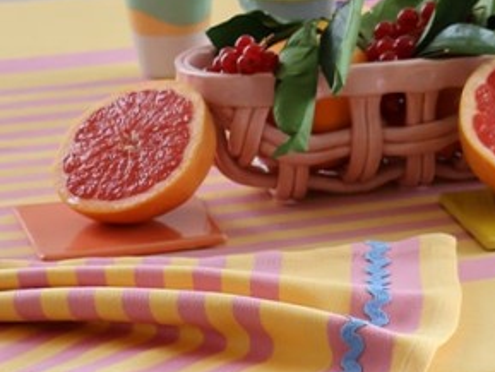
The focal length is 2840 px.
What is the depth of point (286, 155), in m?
1.716
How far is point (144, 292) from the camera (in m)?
1.571
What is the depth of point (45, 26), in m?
2.241
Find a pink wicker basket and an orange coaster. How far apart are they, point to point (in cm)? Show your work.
Pink wicker basket: at (423, 115), depth ≈ 174.9 cm
Orange coaster: at (115, 240), depth ≈ 168.5 cm
Offset in the image plane ≈ 19.4 cm
Depth offset = 174.9 − 168.5 = 6.4 cm
Total distance = √(offset in the image plane² + depth offset²) = √(19.4² + 6.4²) = 20.4 cm
